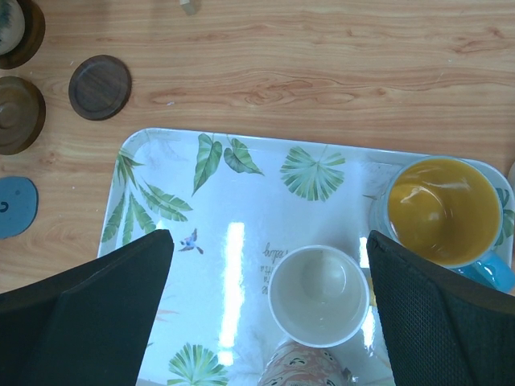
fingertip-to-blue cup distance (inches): 10.7
